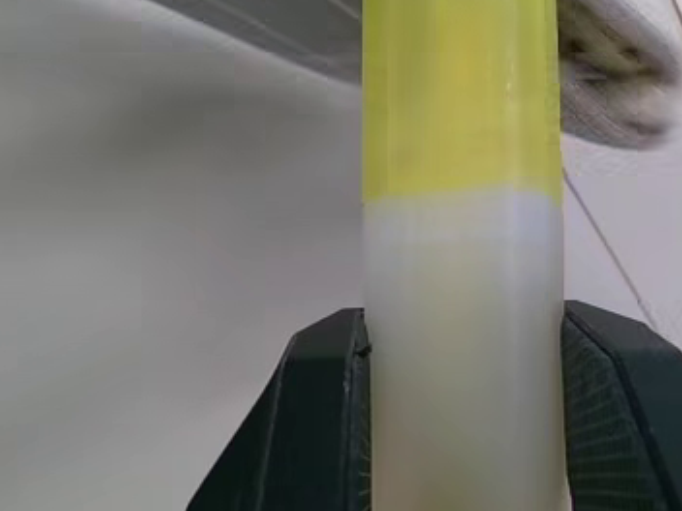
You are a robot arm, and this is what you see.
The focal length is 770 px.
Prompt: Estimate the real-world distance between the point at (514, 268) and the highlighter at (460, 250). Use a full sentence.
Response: The highlighter at (460, 250) lies at a distance from the point at (514, 268) of about 6 mm.

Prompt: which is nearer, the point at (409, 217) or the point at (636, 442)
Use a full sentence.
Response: Of the point at (409, 217) and the point at (636, 442), the lower depth value goes to the point at (636, 442).

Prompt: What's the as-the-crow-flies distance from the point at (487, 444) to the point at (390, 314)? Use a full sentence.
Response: Between the point at (487, 444) and the point at (390, 314), the distance is 19 mm.

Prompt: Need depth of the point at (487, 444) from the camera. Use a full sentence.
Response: Measured from the camera, the point at (487, 444) is 84 mm away.

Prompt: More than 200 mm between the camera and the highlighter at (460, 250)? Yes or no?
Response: No.

